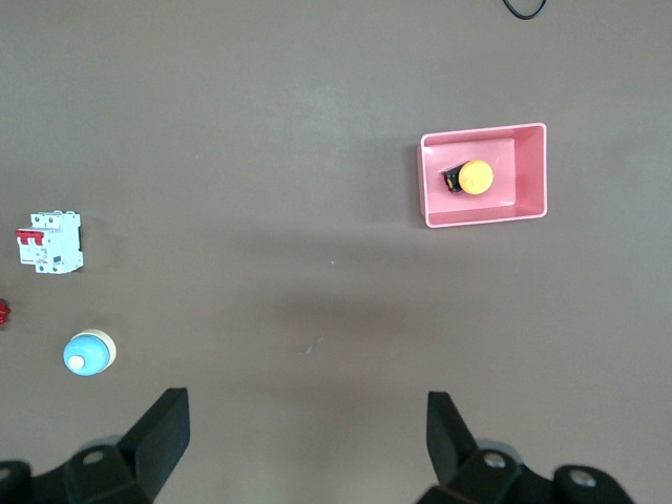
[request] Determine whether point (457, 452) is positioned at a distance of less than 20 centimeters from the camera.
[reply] Yes.
